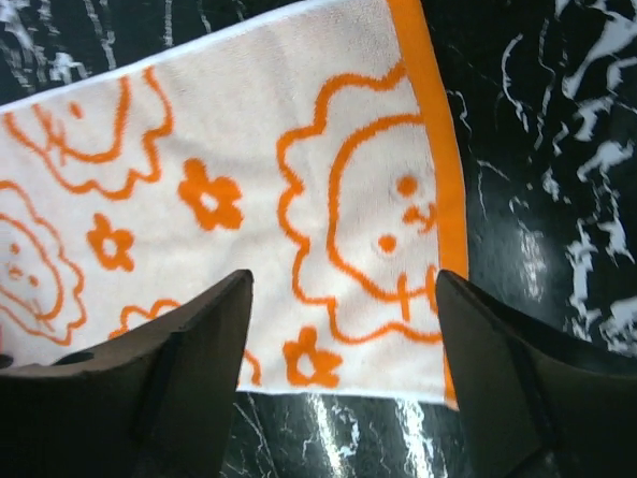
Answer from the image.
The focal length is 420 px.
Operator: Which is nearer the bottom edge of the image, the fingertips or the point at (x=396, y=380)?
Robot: the point at (x=396, y=380)
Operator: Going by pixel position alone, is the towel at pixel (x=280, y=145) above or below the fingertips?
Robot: above
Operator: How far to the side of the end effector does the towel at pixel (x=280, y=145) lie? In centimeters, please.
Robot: 3.5 left
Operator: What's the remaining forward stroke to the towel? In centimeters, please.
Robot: 10.4
